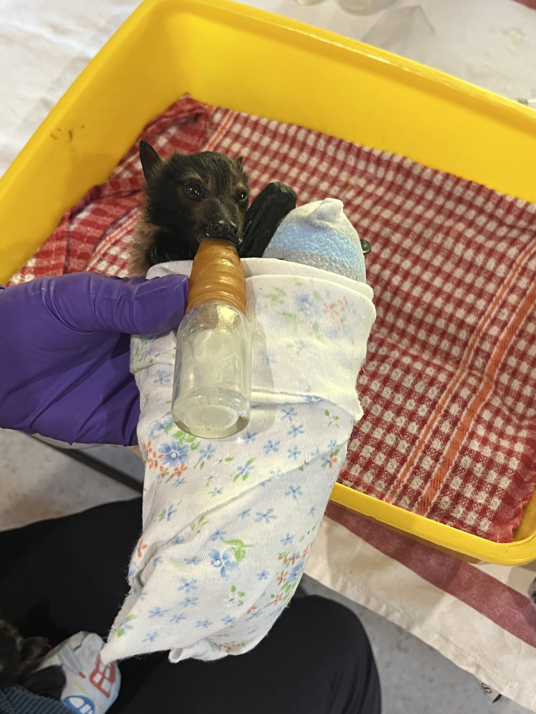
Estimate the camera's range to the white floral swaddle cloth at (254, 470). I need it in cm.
38.1
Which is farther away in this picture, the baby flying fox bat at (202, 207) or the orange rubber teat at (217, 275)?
baby flying fox bat
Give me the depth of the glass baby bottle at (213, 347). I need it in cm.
35.2
